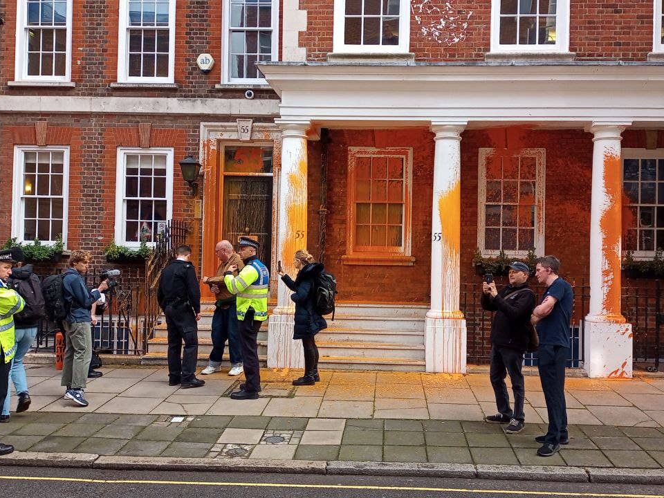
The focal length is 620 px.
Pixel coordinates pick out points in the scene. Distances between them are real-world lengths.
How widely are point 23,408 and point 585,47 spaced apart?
367 inches

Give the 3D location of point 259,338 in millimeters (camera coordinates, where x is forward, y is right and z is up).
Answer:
(10288, -1208, -1485)

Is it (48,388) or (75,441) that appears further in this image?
(48,388)

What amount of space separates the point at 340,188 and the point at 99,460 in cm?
708

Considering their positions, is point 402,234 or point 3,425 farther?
point 402,234

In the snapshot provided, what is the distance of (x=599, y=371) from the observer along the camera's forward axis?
9.11m

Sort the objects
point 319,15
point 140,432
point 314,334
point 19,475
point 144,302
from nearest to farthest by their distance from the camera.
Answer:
point 19,475 < point 140,432 < point 314,334 < point 319,15 < point 144,302

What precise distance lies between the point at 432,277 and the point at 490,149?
10.9 feet

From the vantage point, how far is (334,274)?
1160cm

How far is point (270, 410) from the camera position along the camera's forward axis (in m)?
7.32

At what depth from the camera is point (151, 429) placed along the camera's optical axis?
665cm

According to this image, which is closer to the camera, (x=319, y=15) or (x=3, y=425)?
(x=3, y=425)

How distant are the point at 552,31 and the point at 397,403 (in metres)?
6.46

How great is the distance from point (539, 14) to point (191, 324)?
7.24 m

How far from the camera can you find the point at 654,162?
11.3 metres

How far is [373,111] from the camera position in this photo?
9.51 meters

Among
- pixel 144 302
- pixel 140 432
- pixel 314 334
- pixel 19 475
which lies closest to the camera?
pixel 19 475

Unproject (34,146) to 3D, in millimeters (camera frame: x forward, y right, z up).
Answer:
(12046, -5718, 1965)

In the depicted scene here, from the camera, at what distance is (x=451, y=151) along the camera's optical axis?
9.46 m

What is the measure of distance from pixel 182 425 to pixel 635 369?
279 inches

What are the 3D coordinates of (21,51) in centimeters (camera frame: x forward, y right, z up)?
(1210, -601, 382)

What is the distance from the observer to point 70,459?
5.72 meters

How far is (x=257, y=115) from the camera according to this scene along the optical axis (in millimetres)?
11620
